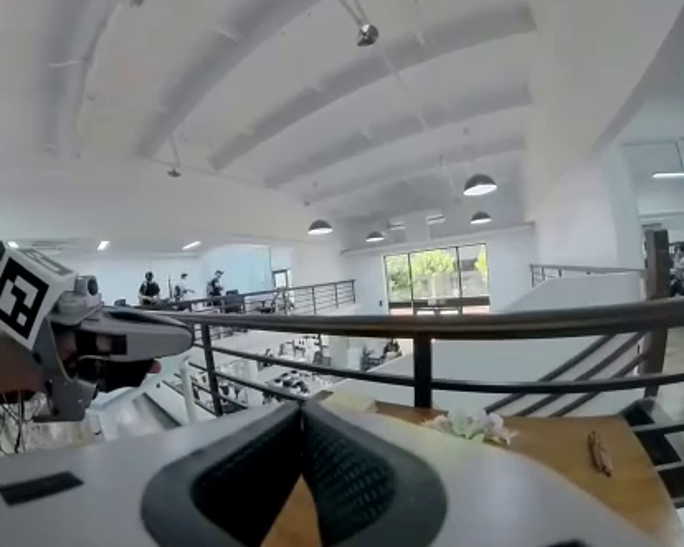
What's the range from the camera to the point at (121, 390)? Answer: I'd say 32.8 in.
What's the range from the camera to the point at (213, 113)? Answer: I'd say 119.4 in.
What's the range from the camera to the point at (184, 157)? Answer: I'd say 153.1 in.
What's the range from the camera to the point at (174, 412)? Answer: I'd say 69.7 in.
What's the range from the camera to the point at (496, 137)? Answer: I'd say 173.4 in.
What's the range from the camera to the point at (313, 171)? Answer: I'd say 198.9 in.
